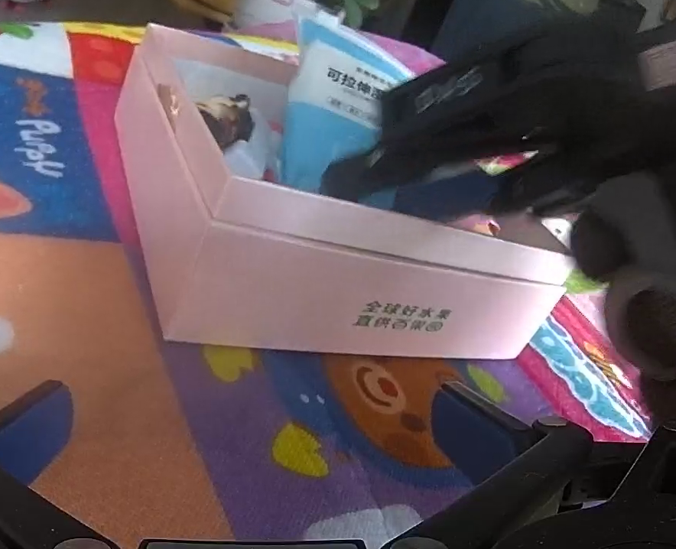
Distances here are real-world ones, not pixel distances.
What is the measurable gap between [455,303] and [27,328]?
16.6 cm

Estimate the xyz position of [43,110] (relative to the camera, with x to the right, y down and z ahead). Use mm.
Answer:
(-166, -94, 287)

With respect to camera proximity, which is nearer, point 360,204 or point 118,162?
point 360,204

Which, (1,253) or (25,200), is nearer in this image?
(1,253)

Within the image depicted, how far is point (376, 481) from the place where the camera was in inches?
7.30

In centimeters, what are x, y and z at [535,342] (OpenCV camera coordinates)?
(12.0, 4.1, 33.1)

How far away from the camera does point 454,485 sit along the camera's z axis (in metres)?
0.201

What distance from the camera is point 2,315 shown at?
16.4 cm

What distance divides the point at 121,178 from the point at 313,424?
0.159m

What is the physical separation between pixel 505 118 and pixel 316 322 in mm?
103

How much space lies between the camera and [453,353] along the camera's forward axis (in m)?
0.264

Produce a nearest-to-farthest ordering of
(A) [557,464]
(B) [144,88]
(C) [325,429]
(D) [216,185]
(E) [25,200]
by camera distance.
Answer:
(A) [557,464], (D) [216,185], (C) [325,429], (E) [25,200], (B) [144,88]

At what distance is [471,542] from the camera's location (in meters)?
0.066

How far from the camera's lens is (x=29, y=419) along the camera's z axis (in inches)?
4.04

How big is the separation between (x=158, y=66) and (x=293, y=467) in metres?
0.185

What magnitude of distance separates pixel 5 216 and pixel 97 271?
0.157 feet

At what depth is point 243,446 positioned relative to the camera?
0.172 metres

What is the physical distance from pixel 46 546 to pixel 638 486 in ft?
0.269

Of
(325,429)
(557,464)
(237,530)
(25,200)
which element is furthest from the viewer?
(25,200)

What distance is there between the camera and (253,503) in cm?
15.6

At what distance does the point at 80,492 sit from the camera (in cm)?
13.1

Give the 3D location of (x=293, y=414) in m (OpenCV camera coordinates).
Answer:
(-0.015, 0.048, 0.193)

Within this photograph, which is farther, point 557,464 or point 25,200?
point 25,200
